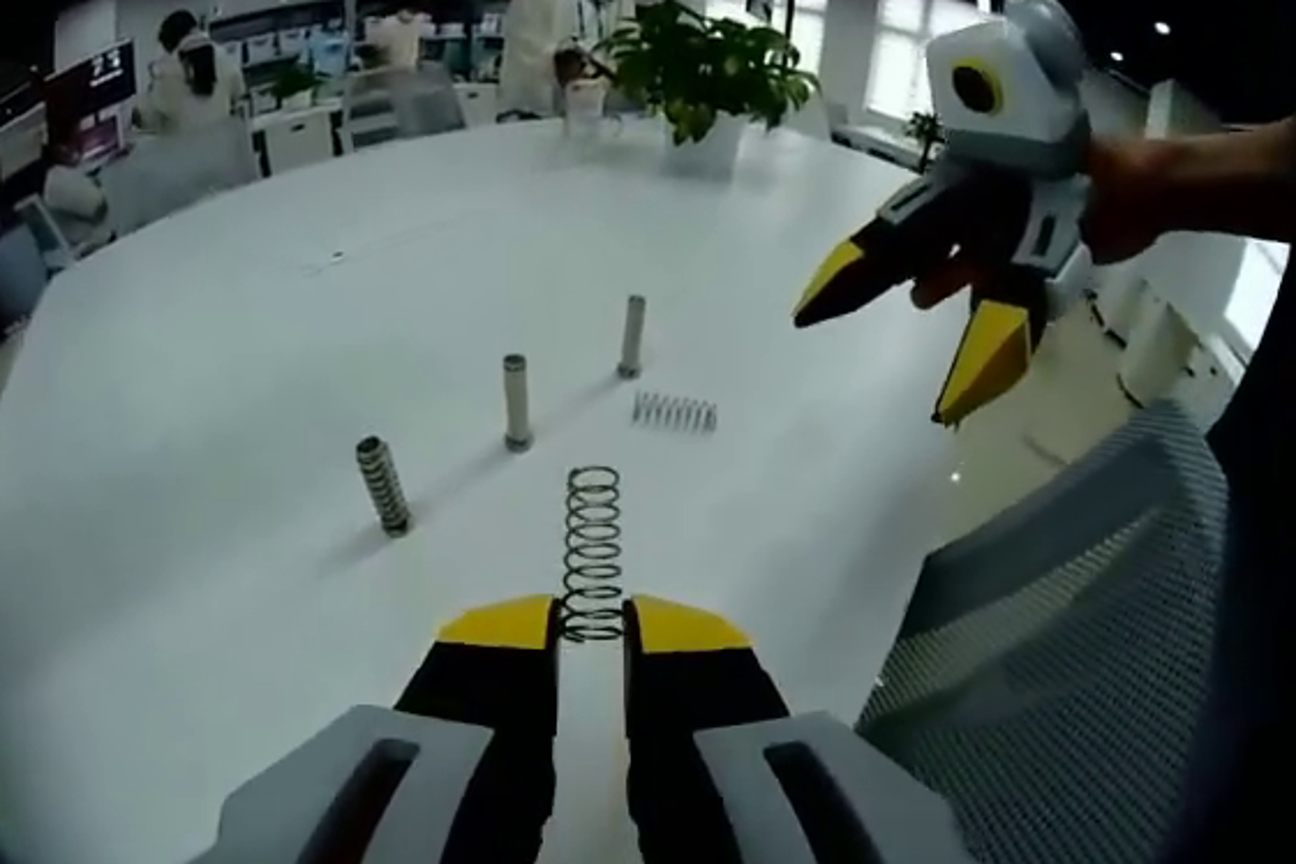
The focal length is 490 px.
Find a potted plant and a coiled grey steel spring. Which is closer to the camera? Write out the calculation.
Potted plant: at (712, 75), depth ≈ 68.6 cm
Coiled grey steel spring: at (671, 412), depth ≈ 31.0 cm
Compare the depths: 31.0 < 68.6
Closer: coiled grey steel spring
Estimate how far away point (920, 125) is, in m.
2.884
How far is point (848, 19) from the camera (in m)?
3.778
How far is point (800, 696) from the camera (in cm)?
16.6
